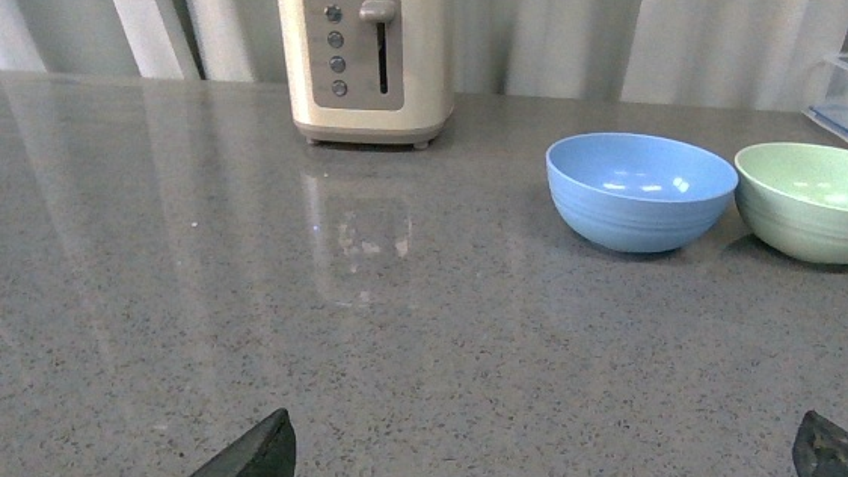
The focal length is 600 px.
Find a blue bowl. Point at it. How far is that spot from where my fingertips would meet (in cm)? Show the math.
Where the fingertips would meet: at (535, 433), depth ≈ 10.2 cm
Blue bowl: at (625, 203), depth ≈ 36.8 cm
Forward = object depth - fingertip depth = 36.8 - 10.2 = 26.6 cm
Right of the fingertips ≈ 7.8 cm
Down from the fingertips ≈ -8.5 cm
Straight-line distance = √(forward² + right² + down²) = √(26.6² + 7.8² + (-8.5)²) = 29.0 cm
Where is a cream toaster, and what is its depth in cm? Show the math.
Location: (364, 2)
Edge pixels: (284, 42), (451, 42)
Size in pixels = 451 - 284 = 167 px
True size ≈ 15.1 cm
Depth = focal length × true size / size in pixels = 600 × 15.1 / 167 = 54.3 cm
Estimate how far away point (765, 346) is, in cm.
33.9
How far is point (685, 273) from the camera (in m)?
0.406
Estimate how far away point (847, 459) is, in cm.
8.7
